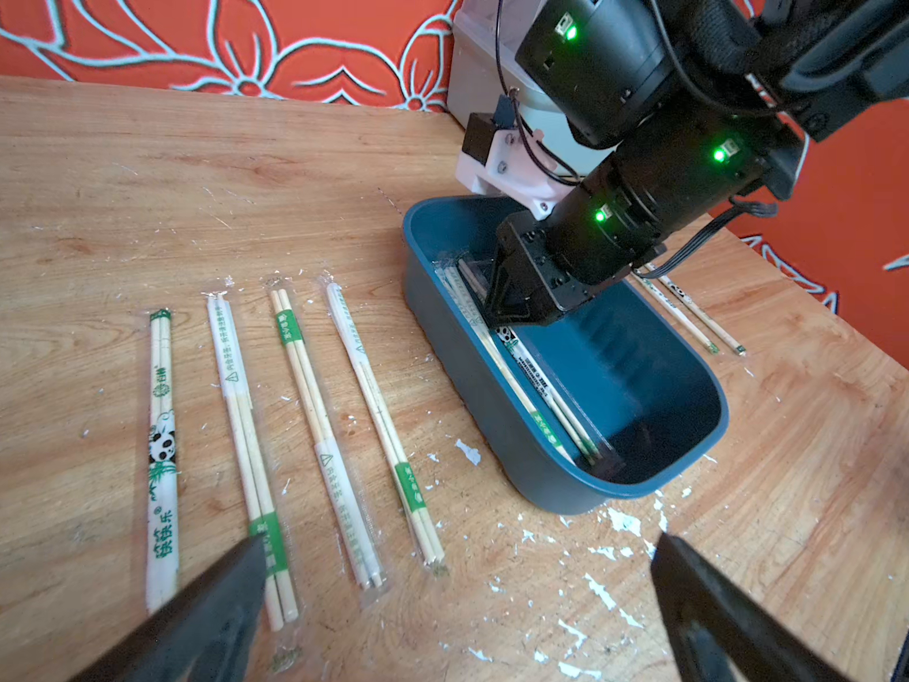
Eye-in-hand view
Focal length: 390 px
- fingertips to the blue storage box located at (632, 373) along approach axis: 20.5 cm.
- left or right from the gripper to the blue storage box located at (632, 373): Right.
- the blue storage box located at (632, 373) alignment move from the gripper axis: Right 14.4 cm, down 7.9 cm.
